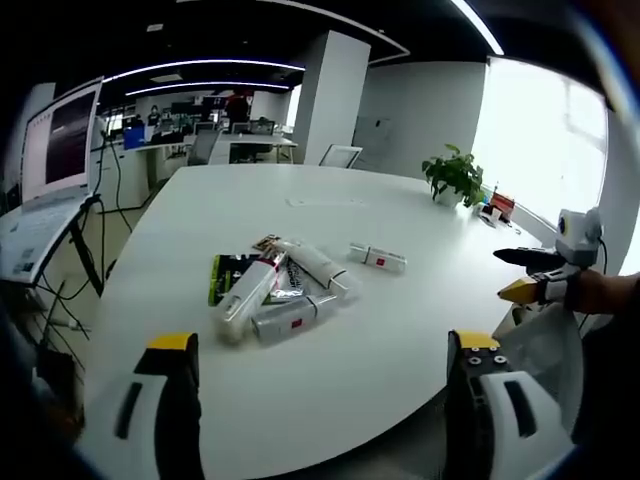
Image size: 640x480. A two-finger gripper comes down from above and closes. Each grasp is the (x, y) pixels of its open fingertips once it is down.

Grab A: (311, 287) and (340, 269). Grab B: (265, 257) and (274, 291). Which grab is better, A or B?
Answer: A

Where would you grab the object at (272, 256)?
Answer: [[232, 283], [283, 297]]

